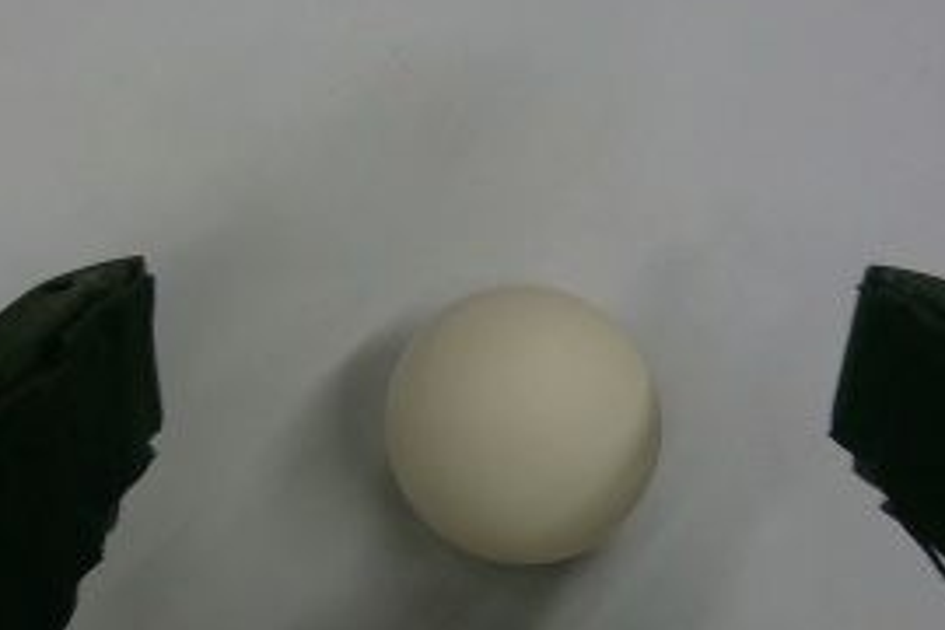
Q: Does the cream ball at pixel (523, 425) stretch wider than 7.2 cm? (Y/N)
A: N
Q: How far apart are the cream ball at pixel (523, 425) and the white table sheet at pixel (736, 61) in real space, point to point? Reply in plain English.
A: It's about 11.9 cm.
Q: How far is the cream ball at pixel (523, 425) from where the picture was taken? Reply in plain English.
A: It's 9.7 cm away.
